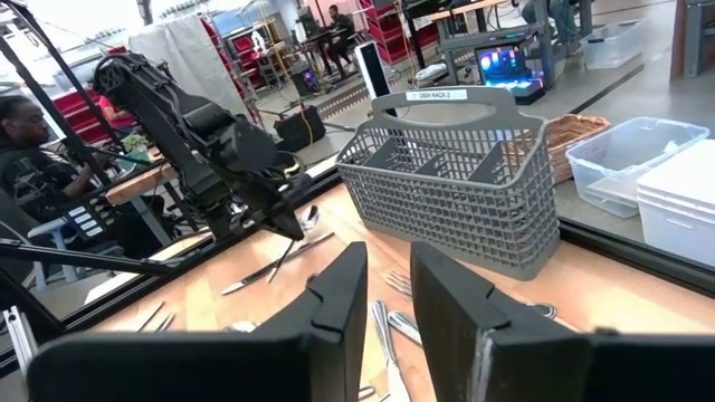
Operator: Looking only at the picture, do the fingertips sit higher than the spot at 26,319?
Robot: Yes.
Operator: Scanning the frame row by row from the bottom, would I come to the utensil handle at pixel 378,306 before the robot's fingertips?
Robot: Yes.
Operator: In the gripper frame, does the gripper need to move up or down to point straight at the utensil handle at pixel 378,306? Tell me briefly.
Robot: The gripper should go down.
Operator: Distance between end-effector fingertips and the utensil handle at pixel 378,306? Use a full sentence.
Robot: The distance from the fingertips to the utensil handle at pixel 378,306 is 369 mm.
